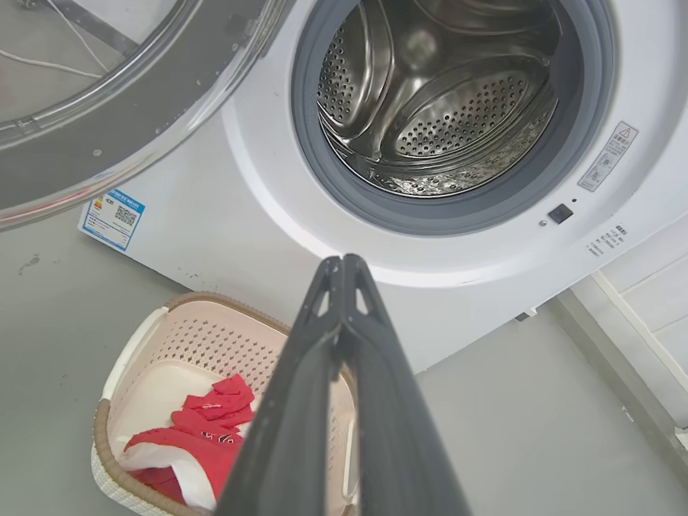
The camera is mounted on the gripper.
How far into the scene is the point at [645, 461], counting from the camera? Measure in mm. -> 1334 mm.
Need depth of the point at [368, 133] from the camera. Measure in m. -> The point at [368, 133] sits about 0.843 m away.
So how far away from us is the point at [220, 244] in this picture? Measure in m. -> The depth is 0.549 m.
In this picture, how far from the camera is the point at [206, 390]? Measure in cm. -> Its depth is about 56.4 cm.
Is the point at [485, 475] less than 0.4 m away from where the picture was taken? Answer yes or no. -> no
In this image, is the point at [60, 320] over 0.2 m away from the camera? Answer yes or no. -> yes
